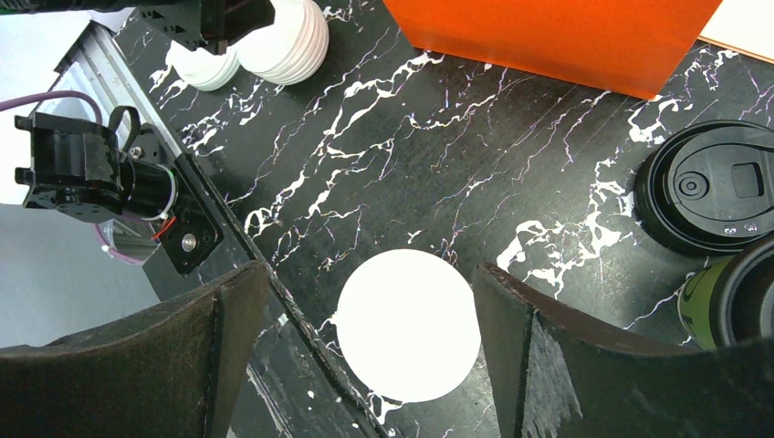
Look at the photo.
(1) Laying a cloth over one half of the frame, left or right, which half leaves the green cup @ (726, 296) covered?
Solution: right
(2) Would someone who claims the green cup lies right of the image centre be mistaken?
Solution: no
(3) After turning this image 90 degrees to the right, is the black lid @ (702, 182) in the top or bottom half?
Solution: bottom
(4) With sorted(objs, key=lambda o: o.x), would the black lid appear after or before a detection at the image's centre column?
Solution: after
